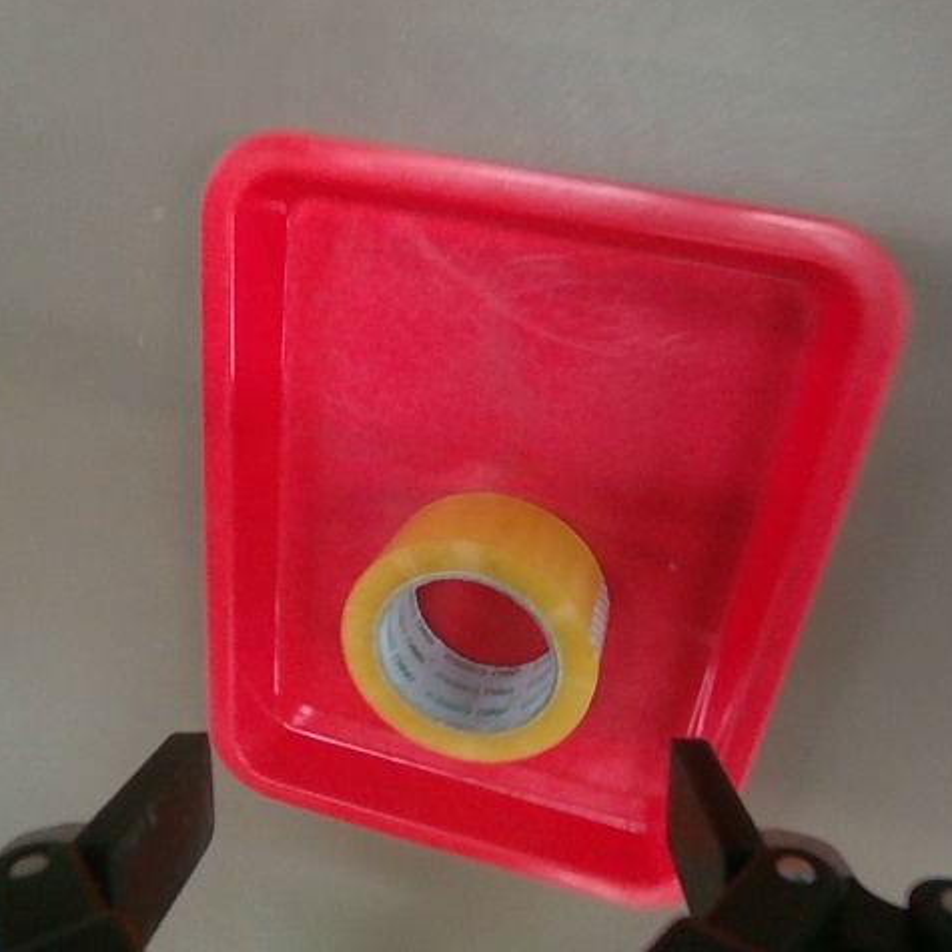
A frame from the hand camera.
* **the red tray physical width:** 26.3 centimetres
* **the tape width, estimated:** 10.7 centimetres
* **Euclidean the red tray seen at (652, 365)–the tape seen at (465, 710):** 17.7 centimetres
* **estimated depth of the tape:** 35.8 centimetres
